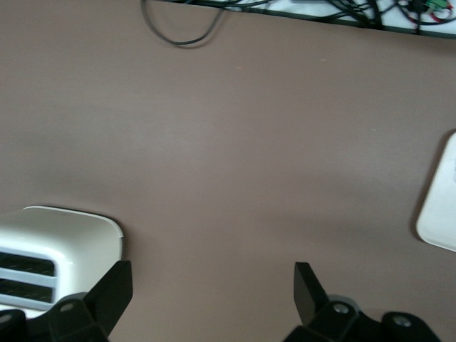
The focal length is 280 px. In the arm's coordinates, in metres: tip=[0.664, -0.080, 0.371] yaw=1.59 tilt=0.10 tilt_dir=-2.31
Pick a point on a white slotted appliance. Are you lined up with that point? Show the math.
White slotted appliance: pixel (42, 245)
Going straight down, the gripper lands at: (239, 201)
Error right in the picture ~ -0.287 m
Error up in the picture ~ -0.043 m
Picture right, in the arm's axes = (cos(yaw), sin(yaw)) = (cos(1.59), sin(1.59)) = (-0.019, 1.000)
Picture up, in the arm's axes = (-sin(yaw), cos(yaw)) = (-1.000, -0.019)
Move = error right * picture right + error up * picture up = -0.287 * (-0.019, 1.000) + (-0.043) * (-1.000, -0.019) = (0.048, -0.286) m
Target = tip + move = (0.664, -0.080) + (0.048, -0.286) = (0.712, -0.366) m
Length of the move = sqrt(0.048**2 + (-0.286)**2) = 0.290 m
Lined up (within 0.02 m)? 0.290 >= 0.02, so no
